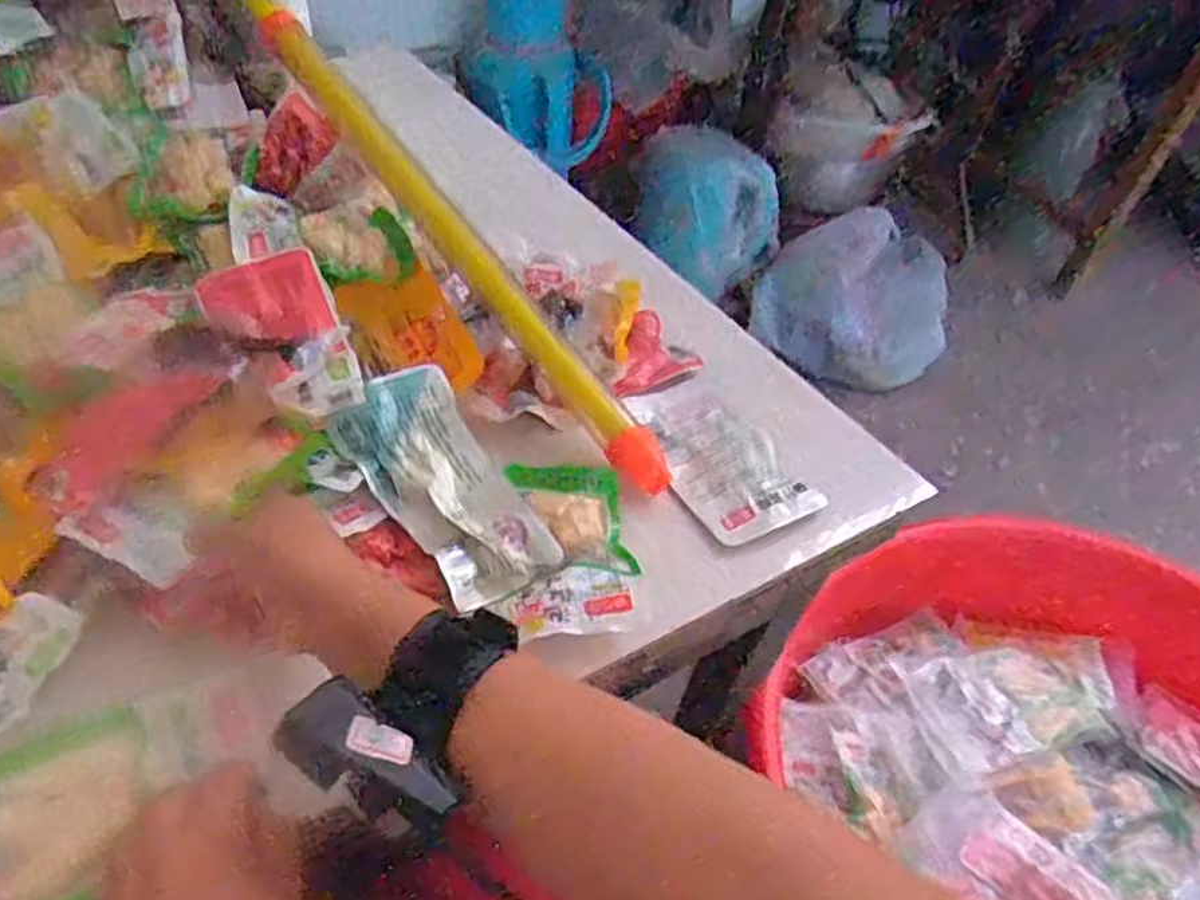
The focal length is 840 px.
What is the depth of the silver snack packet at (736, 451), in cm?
55.8
